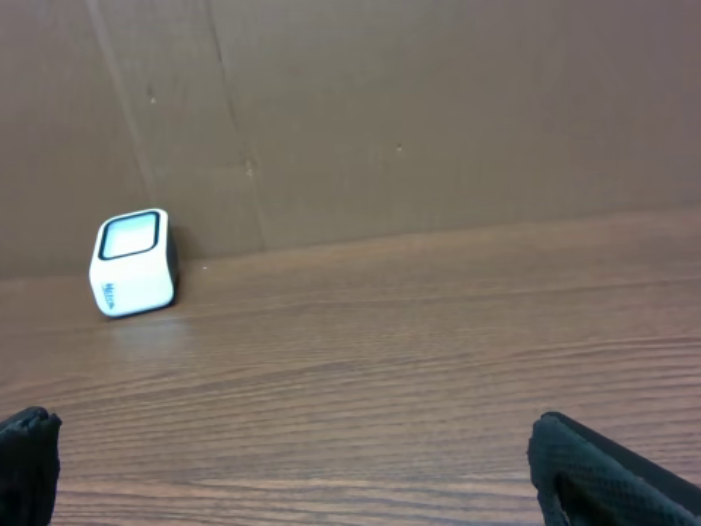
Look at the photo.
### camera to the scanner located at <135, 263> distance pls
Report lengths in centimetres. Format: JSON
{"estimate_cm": 51.5}

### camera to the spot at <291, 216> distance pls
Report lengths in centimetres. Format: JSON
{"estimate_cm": 63.0}

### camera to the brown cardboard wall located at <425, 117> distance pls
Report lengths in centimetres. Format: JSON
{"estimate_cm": 56.4}

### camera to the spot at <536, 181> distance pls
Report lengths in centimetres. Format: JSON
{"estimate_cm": 59.2}

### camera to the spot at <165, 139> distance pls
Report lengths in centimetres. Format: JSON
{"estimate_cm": 59.0}

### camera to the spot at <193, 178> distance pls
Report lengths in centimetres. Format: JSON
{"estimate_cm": 61.2}

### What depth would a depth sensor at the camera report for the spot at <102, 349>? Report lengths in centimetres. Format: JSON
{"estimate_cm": 47.8}

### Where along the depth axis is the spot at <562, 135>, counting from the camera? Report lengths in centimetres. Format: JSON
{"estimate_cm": 56.5}

